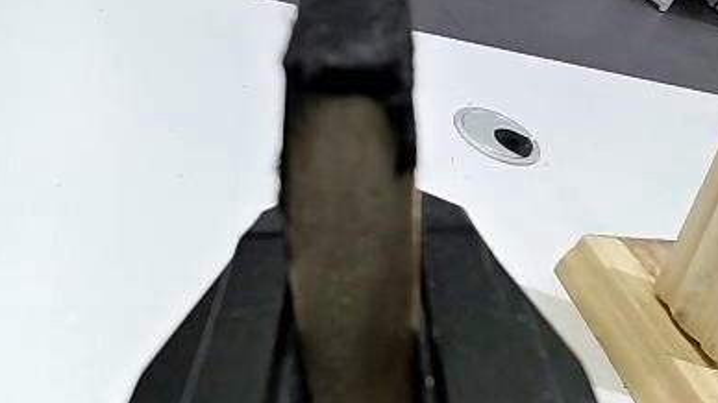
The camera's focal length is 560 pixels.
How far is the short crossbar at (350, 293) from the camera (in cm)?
6.1
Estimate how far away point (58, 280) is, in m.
0.185
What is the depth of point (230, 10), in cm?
37.6
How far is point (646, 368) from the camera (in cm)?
22.3
